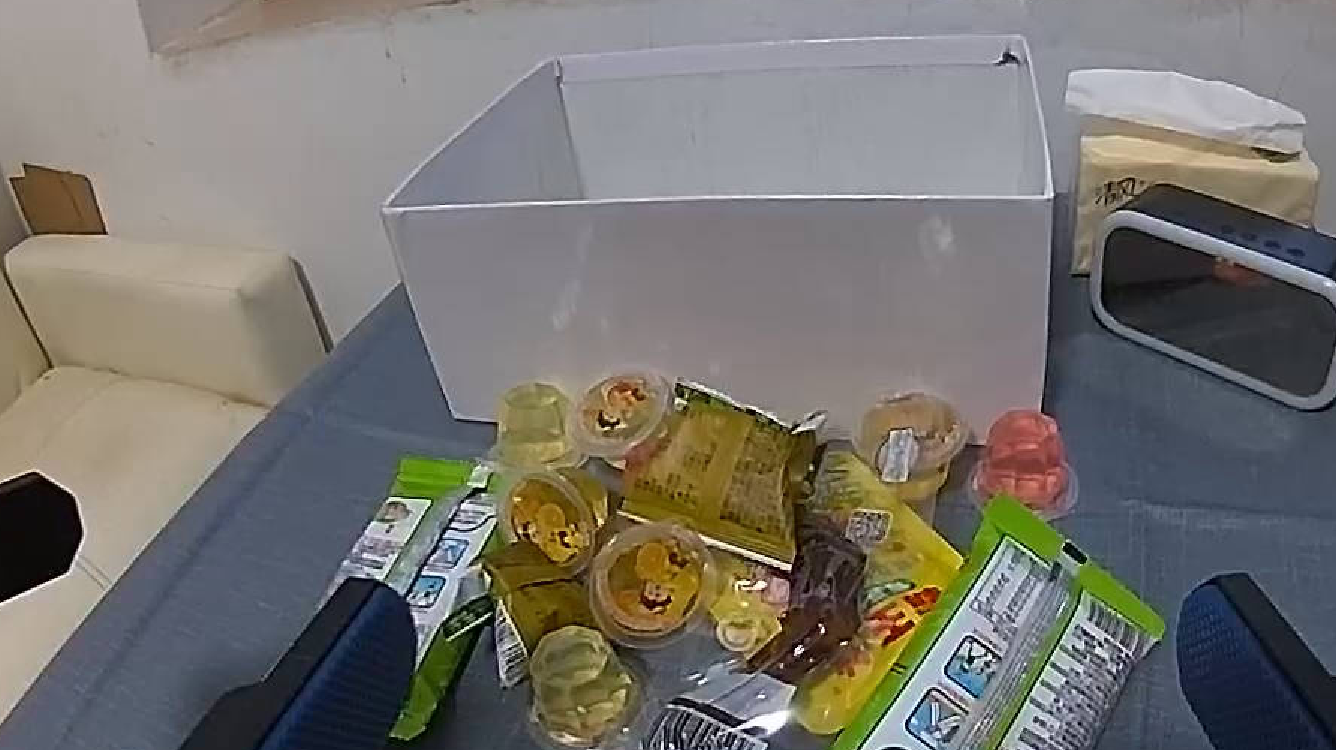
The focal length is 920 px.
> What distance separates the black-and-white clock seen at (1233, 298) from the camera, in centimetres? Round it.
39 cm, roughly.
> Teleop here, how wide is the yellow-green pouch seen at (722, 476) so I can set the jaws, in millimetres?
It measures about 63 mm.
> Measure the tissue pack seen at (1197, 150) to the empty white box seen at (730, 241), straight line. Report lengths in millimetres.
Roughly 257 mm in a straight line.
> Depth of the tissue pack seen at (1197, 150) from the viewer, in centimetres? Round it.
About 44 cm from the camera.
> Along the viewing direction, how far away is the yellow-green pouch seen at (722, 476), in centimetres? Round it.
I'd estimate 33 cm.
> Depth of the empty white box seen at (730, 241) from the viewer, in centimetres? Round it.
Maybe 35 cm.
